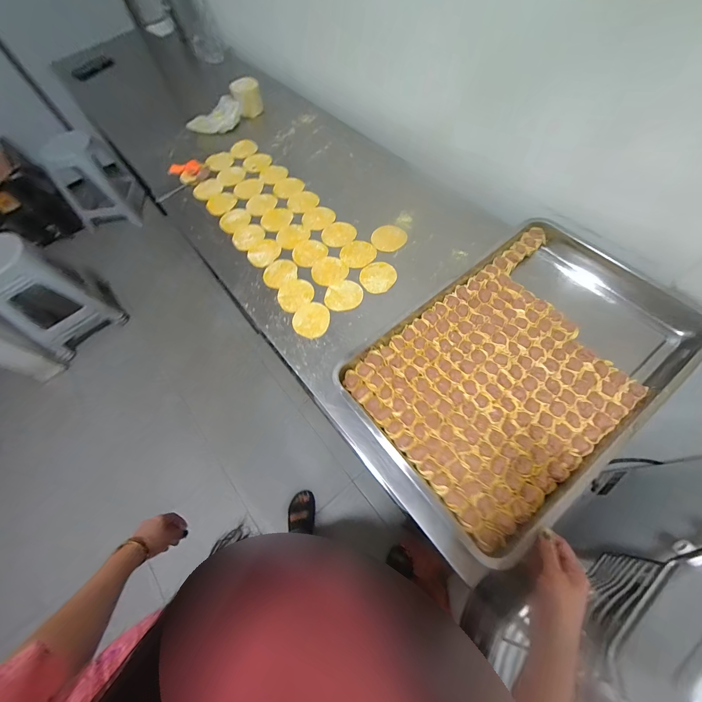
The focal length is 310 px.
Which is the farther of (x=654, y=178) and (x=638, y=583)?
(x=654, y=178)

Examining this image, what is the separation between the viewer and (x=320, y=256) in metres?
0.747

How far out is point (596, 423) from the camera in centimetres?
49.9

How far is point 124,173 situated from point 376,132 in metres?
1.524

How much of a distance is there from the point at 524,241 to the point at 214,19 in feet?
4.607

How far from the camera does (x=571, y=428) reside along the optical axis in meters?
0.502

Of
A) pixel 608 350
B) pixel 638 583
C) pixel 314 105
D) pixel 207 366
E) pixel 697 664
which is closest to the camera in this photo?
pixel 697 664

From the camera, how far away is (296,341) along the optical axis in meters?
0.650

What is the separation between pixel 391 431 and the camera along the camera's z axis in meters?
0.526

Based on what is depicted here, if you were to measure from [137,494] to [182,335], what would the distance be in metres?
0.975

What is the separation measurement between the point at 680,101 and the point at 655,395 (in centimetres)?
49.3

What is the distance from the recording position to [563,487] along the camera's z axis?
458 millimetres

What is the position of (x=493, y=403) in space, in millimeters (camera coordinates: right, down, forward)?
(242, 90, 531)

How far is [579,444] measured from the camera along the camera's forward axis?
491 millimetres

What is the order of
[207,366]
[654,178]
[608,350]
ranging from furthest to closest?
1. [207,366]
2. [608,350]
3. [654,178]

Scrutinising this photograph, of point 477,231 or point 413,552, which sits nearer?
point 477,231

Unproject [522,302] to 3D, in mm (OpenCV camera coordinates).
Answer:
(333, -95, 608)

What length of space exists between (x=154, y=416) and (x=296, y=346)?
5.231ft

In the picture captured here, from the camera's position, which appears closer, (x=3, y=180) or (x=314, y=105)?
(x=314, y=105)

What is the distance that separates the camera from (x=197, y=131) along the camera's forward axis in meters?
0.943

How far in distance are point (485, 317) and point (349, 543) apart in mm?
1029

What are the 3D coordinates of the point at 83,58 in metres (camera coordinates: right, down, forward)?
(-0.932, -1.017, 1.086)

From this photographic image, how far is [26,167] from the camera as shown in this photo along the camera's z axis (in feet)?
5.222
